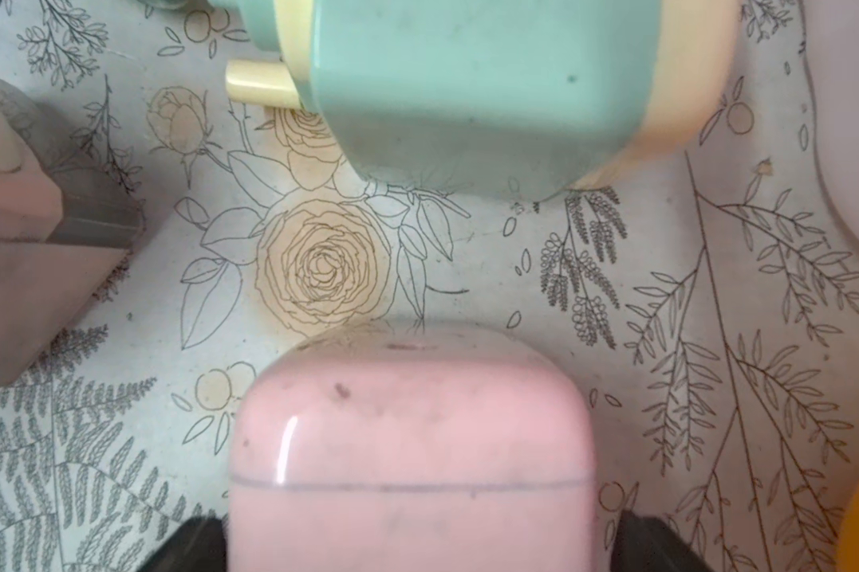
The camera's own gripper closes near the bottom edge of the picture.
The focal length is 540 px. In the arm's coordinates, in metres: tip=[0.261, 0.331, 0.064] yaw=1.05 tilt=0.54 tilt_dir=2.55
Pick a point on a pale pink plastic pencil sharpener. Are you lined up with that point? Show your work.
Pale pink plastic pencil sharpener: at (411, 441)
Going straight down, the gripper lands at: (419, 555)
Error right in the image: about -0.003 m
Error up in the image: about 0.025 m
Image right, in the arm's axes = (cos(yaw), sin(yaw)) = (cos(1.05), sin(1.05)) = (0.498, 0.867)
Image up, in the arm's axes = (-sin(yaw), cos(yaw)) = (-0.867, 0.498)
Move = error right * image right + error up * image up = -0.003 * (0.498, 0.867) + 0.025 * (-0.867, 0.498) = (-0.023, 0.010) m
New position = tip + move = (0.261, 0.331) + (-0.023, 0.010) = (0.238, 0.341) m
Distance to move = sqrt((-0.023)^2 + 0.010^2) = 0.025 m
Lined up (within 0.02 m)? 0.025 >= 0.02, so no
